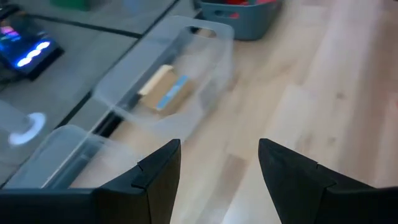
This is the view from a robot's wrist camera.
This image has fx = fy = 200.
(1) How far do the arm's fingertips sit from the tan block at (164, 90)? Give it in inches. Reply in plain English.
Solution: 10.1 inches away.
